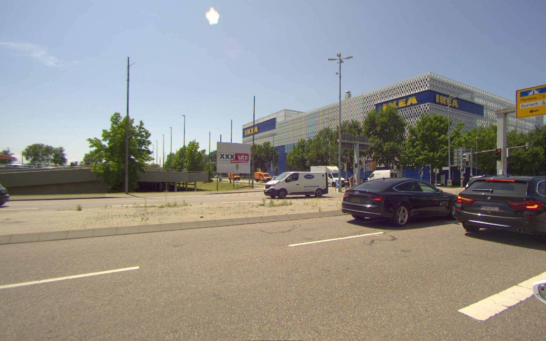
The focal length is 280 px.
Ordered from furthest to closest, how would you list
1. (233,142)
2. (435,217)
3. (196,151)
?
(196,151) → (233,142) → (435,217)

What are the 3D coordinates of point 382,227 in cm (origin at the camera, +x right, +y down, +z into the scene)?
(293, 143, 762)

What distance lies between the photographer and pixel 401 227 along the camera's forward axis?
7.65 metres

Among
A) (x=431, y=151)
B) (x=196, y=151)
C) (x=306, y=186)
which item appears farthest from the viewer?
(x=196, y=151)

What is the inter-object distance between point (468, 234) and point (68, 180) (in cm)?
3490

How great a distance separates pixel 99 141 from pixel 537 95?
3433 cm

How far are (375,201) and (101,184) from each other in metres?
31.9

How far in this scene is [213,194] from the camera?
22142 mm

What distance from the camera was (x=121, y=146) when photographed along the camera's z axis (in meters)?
28.0

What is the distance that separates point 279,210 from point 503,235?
6074 millimetres

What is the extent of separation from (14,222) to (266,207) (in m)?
7.23

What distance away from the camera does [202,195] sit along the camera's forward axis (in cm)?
2124

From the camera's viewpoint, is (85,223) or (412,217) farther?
(412,217)

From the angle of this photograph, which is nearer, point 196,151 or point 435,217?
point 435,217

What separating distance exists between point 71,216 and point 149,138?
2379 centimetres

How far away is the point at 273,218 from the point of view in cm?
896

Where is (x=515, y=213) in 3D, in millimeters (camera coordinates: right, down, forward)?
(4887, 797, 5699)

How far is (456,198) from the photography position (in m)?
6.89

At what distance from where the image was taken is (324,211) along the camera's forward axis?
10233mm

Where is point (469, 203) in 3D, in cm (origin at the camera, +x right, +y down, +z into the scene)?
(454, 69, 654)

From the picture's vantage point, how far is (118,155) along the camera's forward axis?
27.0 m

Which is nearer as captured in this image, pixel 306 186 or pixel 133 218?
pixel 133 218

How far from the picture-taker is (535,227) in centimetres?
563
